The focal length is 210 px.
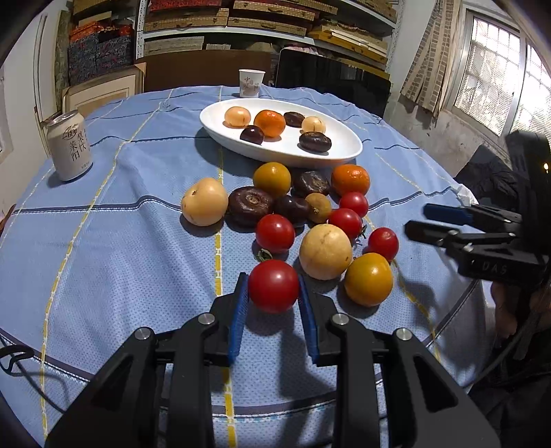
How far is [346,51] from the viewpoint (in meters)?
1.117

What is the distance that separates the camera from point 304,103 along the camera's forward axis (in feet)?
1.821

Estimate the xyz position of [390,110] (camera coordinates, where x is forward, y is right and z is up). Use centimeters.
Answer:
(145.3, 104.6, 103.3)

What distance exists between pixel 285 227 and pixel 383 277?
80mm

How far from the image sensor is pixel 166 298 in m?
0.125

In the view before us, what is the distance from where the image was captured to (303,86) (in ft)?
3.926

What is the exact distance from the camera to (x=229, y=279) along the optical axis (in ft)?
0.486

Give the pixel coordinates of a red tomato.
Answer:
(274, 293)

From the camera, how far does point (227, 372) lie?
0.100m

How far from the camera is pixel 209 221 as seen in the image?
6.54 inches

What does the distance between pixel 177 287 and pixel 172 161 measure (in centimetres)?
17.9

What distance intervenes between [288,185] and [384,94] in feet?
6.033

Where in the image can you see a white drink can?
(69, 145)

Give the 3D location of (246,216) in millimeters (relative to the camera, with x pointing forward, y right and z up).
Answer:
(175, -21, 9)

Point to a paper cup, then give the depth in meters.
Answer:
(251,83), 0.474 meters

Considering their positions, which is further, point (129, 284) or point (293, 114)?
point (293, 114)

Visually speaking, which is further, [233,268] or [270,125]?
[270,125]

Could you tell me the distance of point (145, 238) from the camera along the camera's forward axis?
6.12 inches

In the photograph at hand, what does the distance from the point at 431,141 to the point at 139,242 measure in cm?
179.8

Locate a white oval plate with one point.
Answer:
(344, 152)
